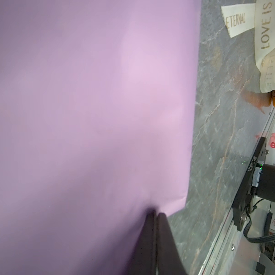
The TCP must translate sideways to align with the cream lettered ribbon at column 237, row 20, by 9.0 centimetres right.
Depth-wise, along the approach, the cream lettered ribbon at column 237, row 20 lies in front of the fingers by 12.9 centimetres.
